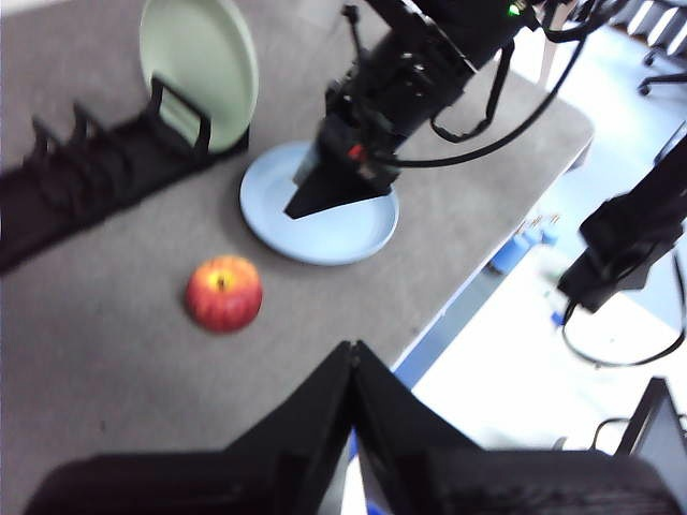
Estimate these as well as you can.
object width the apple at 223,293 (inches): 3
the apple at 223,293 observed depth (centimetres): 49
